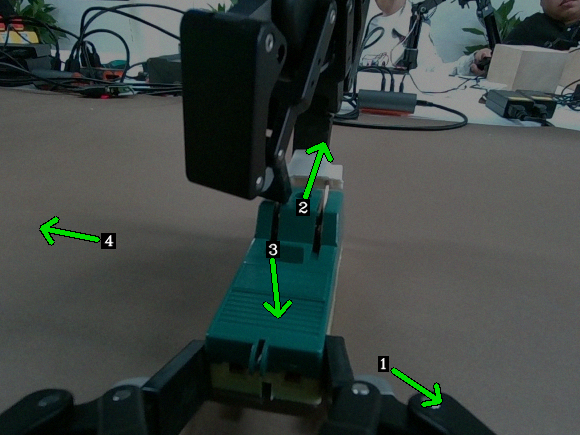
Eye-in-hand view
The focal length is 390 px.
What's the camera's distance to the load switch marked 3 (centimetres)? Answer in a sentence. From the lens, the load switch marked 3 is about 14.7 cm away.
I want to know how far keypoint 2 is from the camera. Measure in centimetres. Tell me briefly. The distance between the lens and keypoint 2 is 23.3 cm.
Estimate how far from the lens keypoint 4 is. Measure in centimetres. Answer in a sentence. Seen from the camera, keypoint 4 lies at a depth of 26.1 cm.
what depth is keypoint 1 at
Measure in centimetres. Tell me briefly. The picture puts keypoint 1 at a depth of 10.5 cm.
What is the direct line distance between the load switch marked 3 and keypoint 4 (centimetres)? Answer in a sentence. The direct distance between the load switch marked 3 and keypoint 4 works out to 20.0 cm.
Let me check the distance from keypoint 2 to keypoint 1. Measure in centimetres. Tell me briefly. The straight-line distance between keypoint 2 and keypoint 1 is 16.1 cm.
